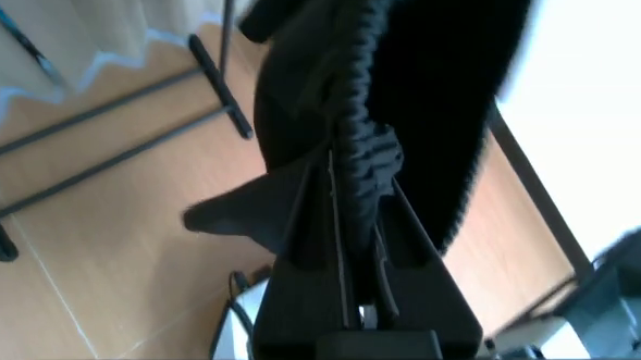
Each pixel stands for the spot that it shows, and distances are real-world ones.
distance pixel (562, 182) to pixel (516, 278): 43.9 cm
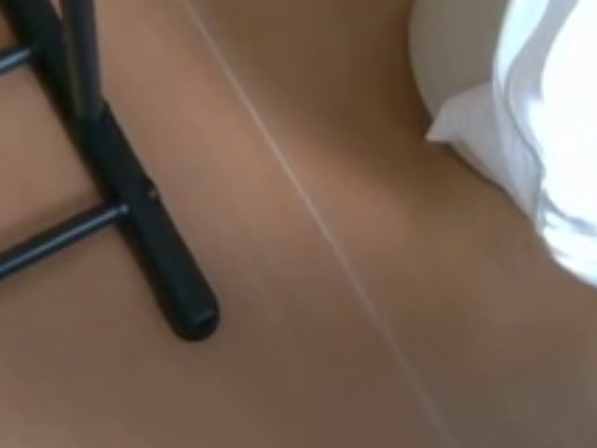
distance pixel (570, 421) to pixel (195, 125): 40.0 cm
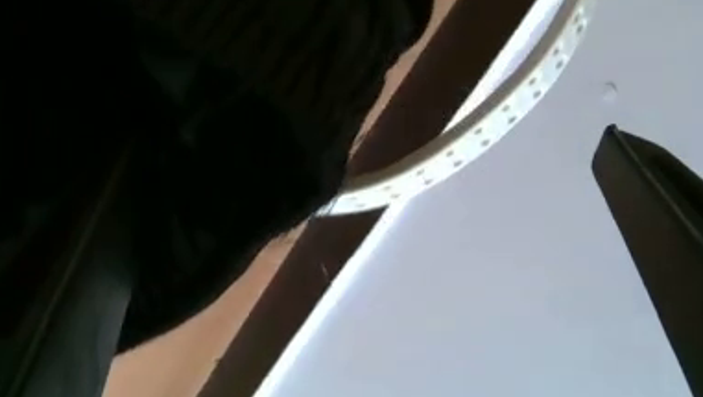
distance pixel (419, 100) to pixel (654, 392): 36.0 cm
